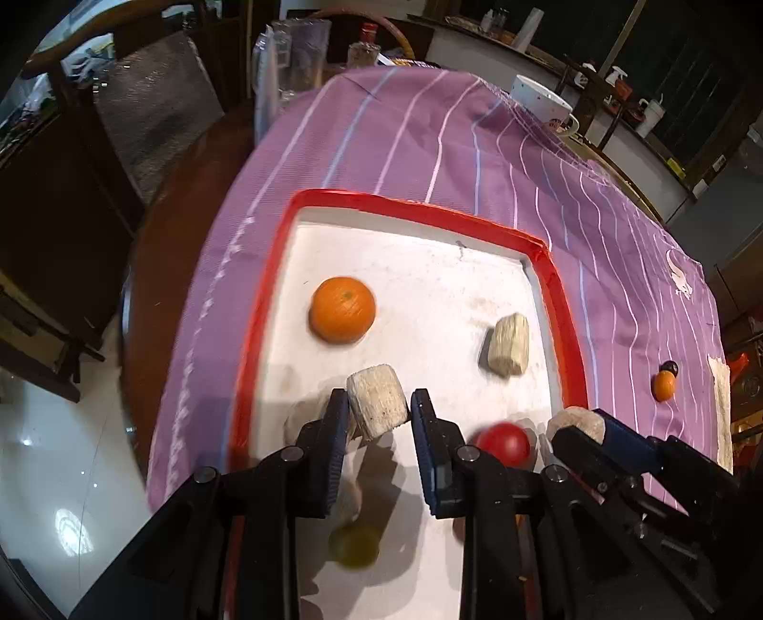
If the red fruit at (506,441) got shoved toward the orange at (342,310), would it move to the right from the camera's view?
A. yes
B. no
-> B. no
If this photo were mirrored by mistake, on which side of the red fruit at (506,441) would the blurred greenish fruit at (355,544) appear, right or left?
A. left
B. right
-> B. right
